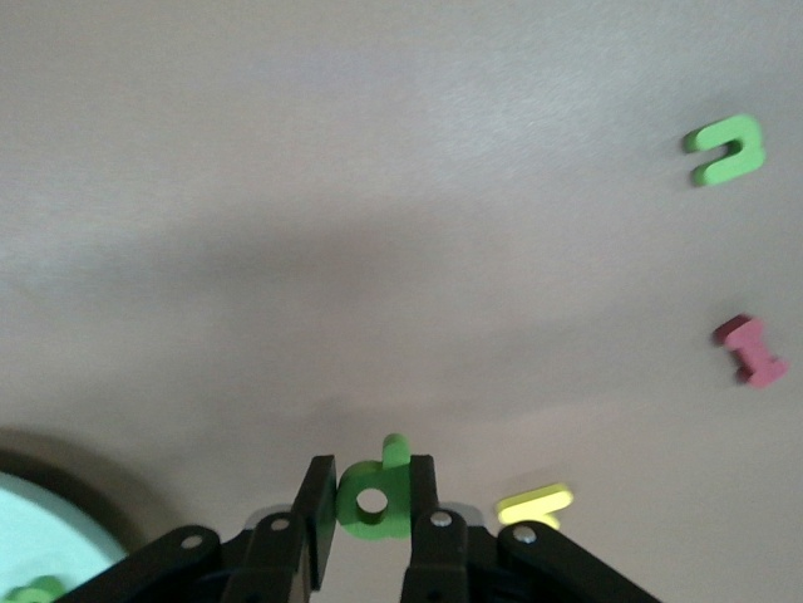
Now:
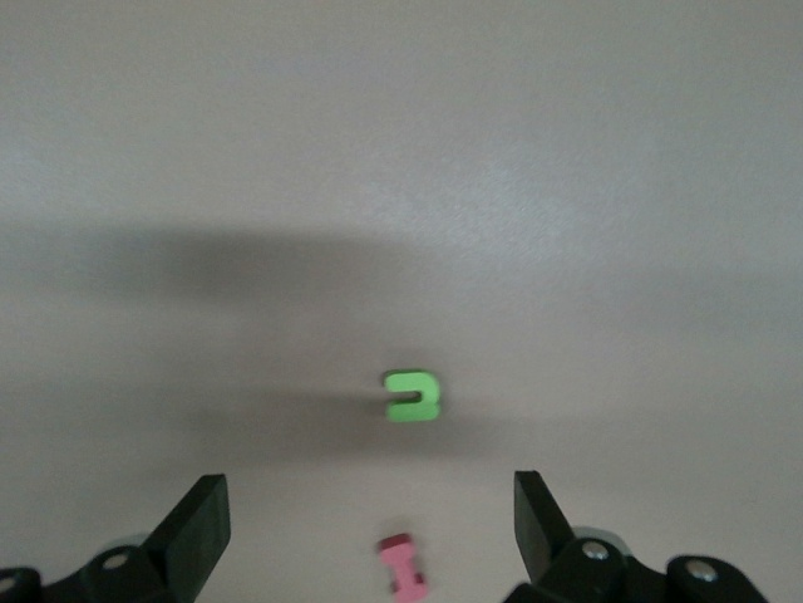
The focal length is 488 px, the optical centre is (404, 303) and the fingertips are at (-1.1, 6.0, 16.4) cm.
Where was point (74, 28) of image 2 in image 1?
out of view
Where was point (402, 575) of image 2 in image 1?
[754, 356]
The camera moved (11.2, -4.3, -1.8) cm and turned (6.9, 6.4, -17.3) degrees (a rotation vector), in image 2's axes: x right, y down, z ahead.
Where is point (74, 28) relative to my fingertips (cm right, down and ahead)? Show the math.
Same point in image 1: out of view, so can't triangulate
Depth by eye ≈ 20.4 cm
Right of the camera ≈ -14.0 cm
Down from the camera ≈ -11.7 cm
Offset = (right, down, depth) − fingertips = (-14.0, -11.7, 20.4) − (-1.1, 6.0, 16.4) = (-12.9, -17.7, 4.0) cm
Between the fingers? no
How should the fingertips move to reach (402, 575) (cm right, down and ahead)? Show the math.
Same point in image 1: (754, 356)
Lens distortion: small
With the camera's turn undone = (754, 356) rotated by (-6.9, -6.4, 17.3) degrees = (649, 501)
Parallax in x = 649 − 402 = 247 px
Pixels from centre = 649 − 404 = 245 px
Depth = (focal length × move right − pixels from centre × move ahead) / parallax = (488 × 11.2 − 245 × (-1.8)) / 247 = (5465.6 − (-441)) / 247 = 5906.6 / 247 = 23.9 cm
Right of the camera ≈ -0.1 cm
Down from the camera ≈ 13.5 cm
Offset = (right, down, depth) − fingertips = (-0.1, 13.5, 23.9) − (-1.1, 6.0, 16.4) = (1.0, 7.5, 7.5) cm
Between the fingers? no
